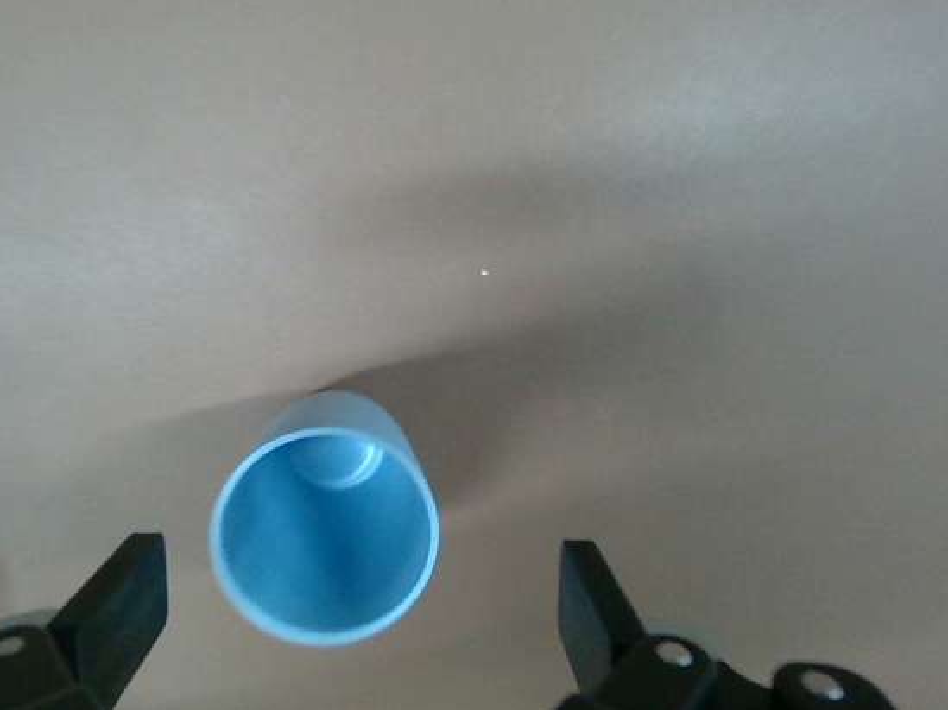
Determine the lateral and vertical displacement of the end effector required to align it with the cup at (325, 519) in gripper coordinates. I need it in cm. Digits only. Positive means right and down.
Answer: (-2.8, 4.2)
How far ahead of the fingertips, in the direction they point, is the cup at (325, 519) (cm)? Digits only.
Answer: 14.5
